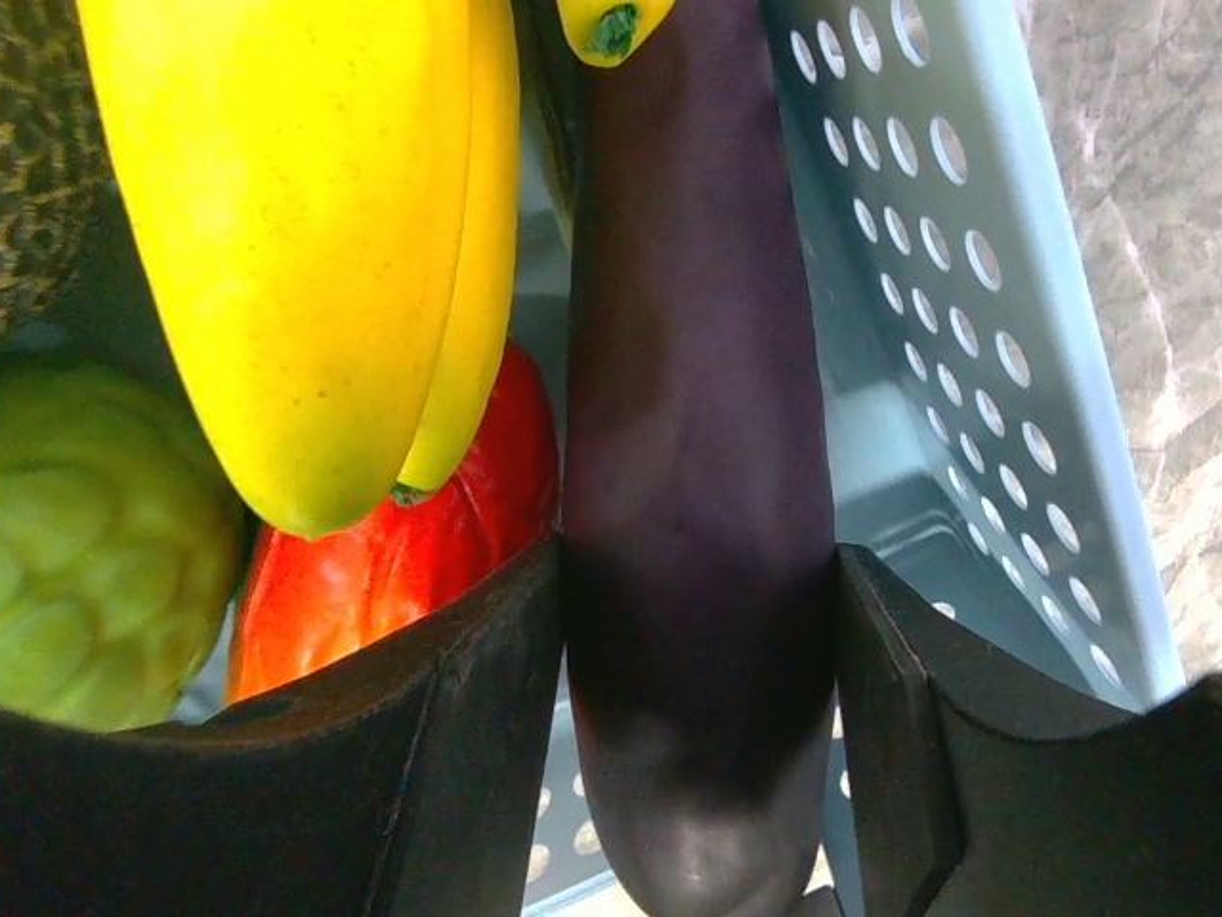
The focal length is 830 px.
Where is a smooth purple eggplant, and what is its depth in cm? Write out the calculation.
Position in the image: (695, 457)
Edges: (566, 458), (825, 458)
Size in the image = 825 - 566 = 259 px
Physical size ≈ 4.1 cm
Distance = focal length · physical size / size in the image = 830 · 4.1 / 259 = 13.1 cm
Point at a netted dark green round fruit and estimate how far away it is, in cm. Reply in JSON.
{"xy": [10, 161], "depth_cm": 8.7}
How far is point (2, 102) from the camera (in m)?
0.083
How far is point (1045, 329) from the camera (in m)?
0.101
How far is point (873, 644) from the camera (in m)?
0.097
